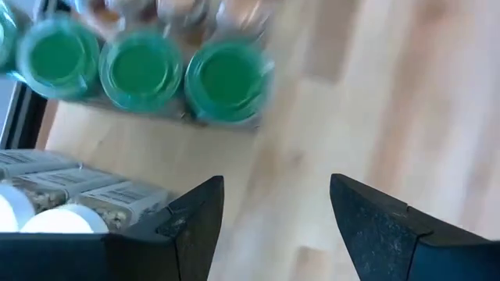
**If the robot exchanged the positions of the green-capped jar @ (230,69) and the green-labelled spice jar @ (141,69), would the green-capped jar @ (230,69) appear on the left or right of the green-labelled spice jar @ (141,69)?**
left

**If a tool must reach the green-capped jar @ (230,69) from the side not facing the green-labelled spice jar @ (141,69), is that left or right, from the camera's view?**
right

